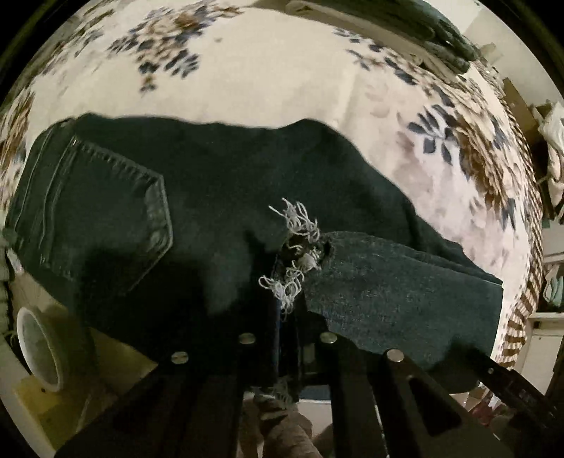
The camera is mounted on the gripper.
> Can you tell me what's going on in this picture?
A dark pair of jeans with a pocket and pale, ragged threads is spread on a floral cloth, with dark gripper parts reaching in from the bottom edge.
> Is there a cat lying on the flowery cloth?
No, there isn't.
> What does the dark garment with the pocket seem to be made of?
Denim
> camera distance: the spot at <455, 313> less than the spot at <141, 330>? True or false?
False.
> From where this photo was taken, how far away is the floral blanket at <267, 70> (cm)? Leave out the unit.
16.1
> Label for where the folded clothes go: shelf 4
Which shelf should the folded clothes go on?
Shelf 4
> How far from the floral blanket at <267, 70> is the spot at <343, 256> (cm)? Leave out the unit.
18.3
